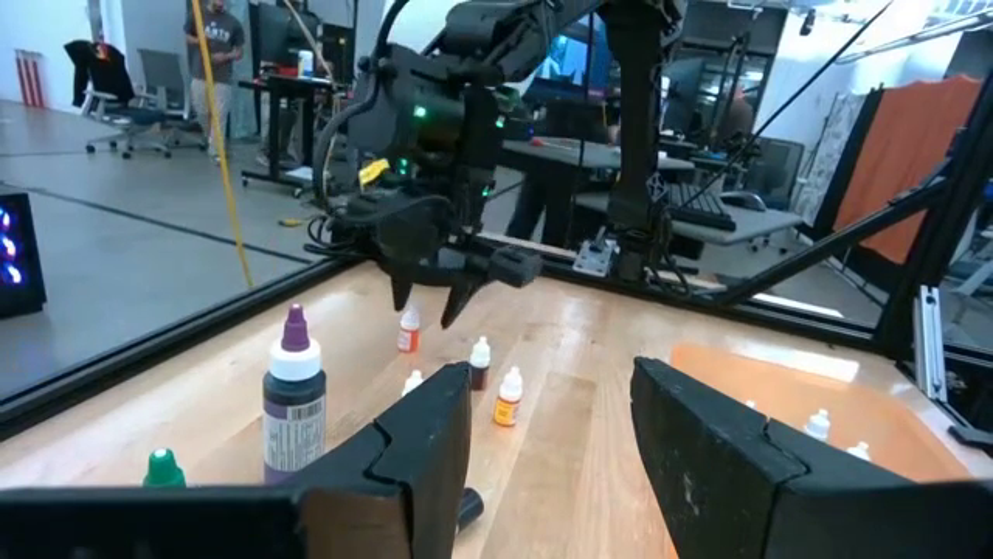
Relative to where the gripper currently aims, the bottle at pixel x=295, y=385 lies 12.4 cm to the left and 9.1 cm down.
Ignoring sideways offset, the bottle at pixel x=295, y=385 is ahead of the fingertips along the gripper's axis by 14.4 cm.
